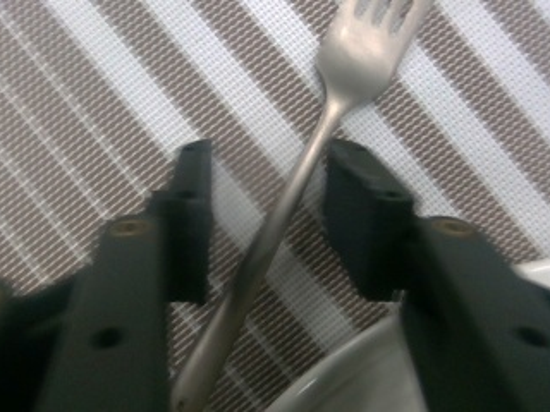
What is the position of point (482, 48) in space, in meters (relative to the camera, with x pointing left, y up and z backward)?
(-0.061, 0.047, -0.115)

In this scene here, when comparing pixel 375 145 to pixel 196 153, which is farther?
pixel 375 145

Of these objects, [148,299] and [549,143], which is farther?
[549,143]

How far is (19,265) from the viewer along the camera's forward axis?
0.100m

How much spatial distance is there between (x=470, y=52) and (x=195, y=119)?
0.273 feet

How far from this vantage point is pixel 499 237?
11.5cm

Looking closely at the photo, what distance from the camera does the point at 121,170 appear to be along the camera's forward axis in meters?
0.103

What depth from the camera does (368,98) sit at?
4.30 inches

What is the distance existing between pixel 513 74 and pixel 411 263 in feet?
0.259

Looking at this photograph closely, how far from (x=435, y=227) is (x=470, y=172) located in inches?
1.91

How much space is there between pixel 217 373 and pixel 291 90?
82mm

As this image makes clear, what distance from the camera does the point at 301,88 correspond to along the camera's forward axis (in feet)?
0.355

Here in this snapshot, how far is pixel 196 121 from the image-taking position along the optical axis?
0.105 metres

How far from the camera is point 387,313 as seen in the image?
102 mm

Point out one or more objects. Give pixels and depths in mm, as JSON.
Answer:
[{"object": "white plate", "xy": [346, 380], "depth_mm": 98}, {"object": "fork", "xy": [294, 172], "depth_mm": 106}, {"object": "striped placemat", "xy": [11, 129], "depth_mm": 100}]

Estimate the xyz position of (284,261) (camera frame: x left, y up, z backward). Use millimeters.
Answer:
(-2, -16, -107)

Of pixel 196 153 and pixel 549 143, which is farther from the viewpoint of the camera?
pixel 549 143

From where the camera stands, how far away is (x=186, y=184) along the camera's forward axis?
0.251 ft
